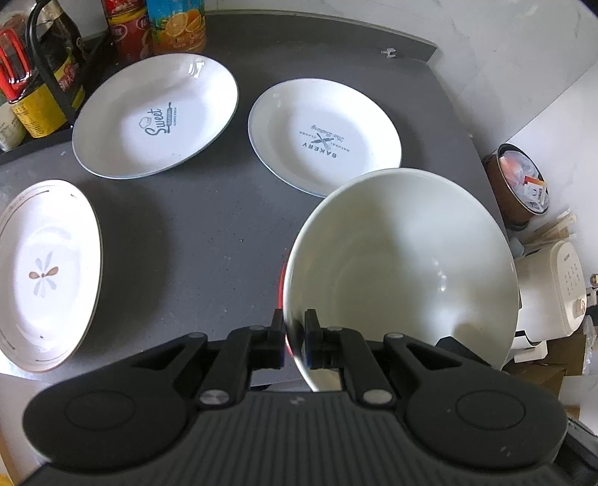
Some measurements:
I need to know: is the plain white bowl near (404,269) over 36 cm from the camera? Answer in JSON. -> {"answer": false}
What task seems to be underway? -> Picking up or moving a bowl
Which is farther out, the surface at (487,273) or the grey counter near (209,232)? Answer in JSON. -> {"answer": "grey counter near (209,232)"}
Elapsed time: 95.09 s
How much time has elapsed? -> 95.09 s
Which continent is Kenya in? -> Africa
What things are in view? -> There are three plates, a large bowl, a black gripper, a dark rack with bottles, some cans and a white appliance on or around a grey counter.
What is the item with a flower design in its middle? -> It is a white plate.
